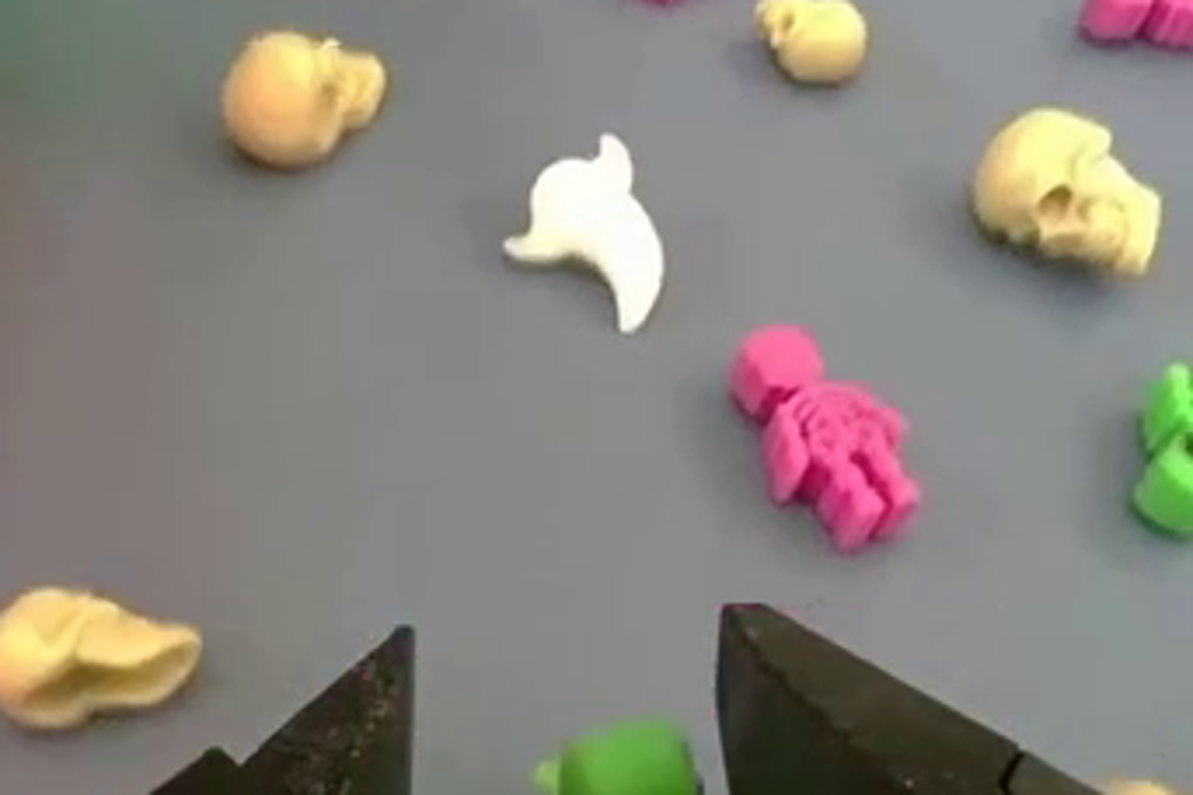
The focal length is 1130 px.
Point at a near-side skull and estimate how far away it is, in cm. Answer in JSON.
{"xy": [1065, 203], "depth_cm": 18.9}
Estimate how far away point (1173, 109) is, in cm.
22.9
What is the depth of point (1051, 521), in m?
0.162
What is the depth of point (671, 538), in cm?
15.9
